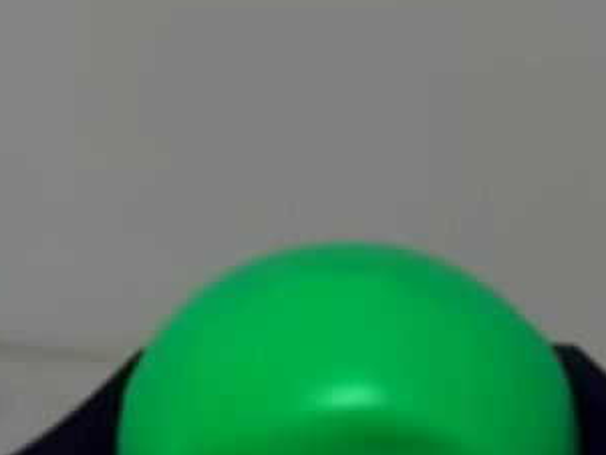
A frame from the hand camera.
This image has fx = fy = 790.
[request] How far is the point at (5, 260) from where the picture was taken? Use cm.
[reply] 56.8
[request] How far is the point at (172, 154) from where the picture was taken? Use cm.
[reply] 48.9
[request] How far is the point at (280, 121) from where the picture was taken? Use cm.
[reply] 46.6
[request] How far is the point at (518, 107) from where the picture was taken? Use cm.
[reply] 43.8
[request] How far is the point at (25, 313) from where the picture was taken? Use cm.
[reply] 60.0
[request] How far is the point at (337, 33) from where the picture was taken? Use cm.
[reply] 42.8
